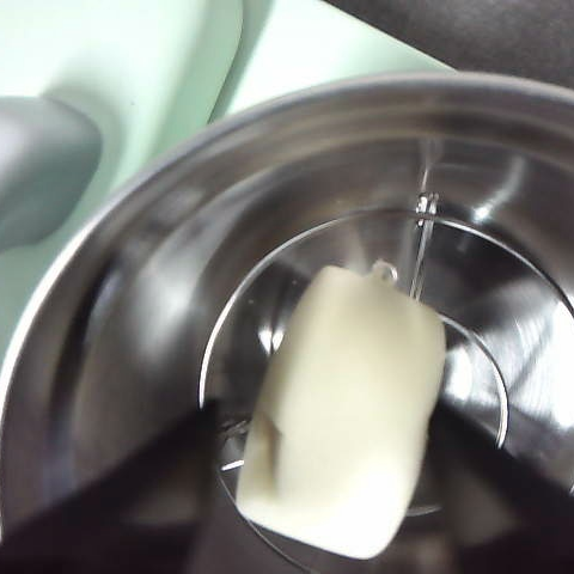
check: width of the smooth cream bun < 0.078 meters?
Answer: Yep.
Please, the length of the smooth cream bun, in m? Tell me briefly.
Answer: Maybe 0.059 meters.
